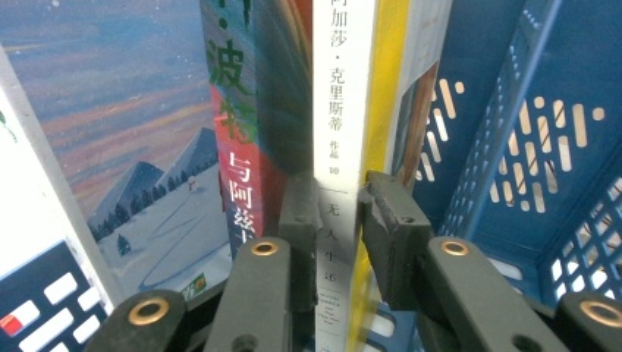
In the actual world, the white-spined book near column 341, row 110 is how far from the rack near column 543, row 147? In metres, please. 0.209 metres.
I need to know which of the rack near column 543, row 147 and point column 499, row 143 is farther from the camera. The rack near column 543, row 147.
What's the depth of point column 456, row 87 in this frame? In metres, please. 0.223 metres.
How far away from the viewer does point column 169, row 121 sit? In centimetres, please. 15.1 centimetres.
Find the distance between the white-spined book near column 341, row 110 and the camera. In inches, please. 3.1 inches.
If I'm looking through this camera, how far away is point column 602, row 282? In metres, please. 0.176 metres.
